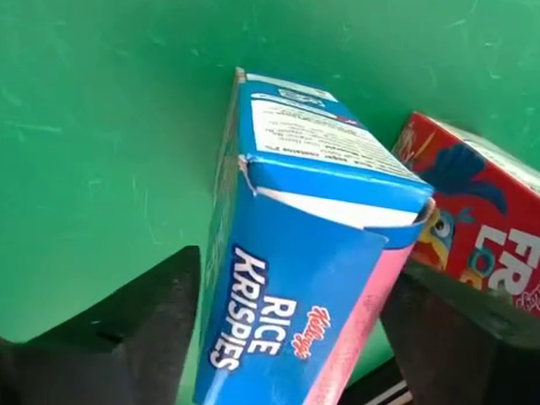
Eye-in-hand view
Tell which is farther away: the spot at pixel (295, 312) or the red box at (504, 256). red box at (504, 256)
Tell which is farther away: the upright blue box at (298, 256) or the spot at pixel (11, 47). spot at pixel (11, 47)
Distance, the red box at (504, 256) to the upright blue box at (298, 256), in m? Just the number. 0.078
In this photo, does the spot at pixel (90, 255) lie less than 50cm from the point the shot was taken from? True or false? true
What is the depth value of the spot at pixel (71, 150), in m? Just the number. 0.192
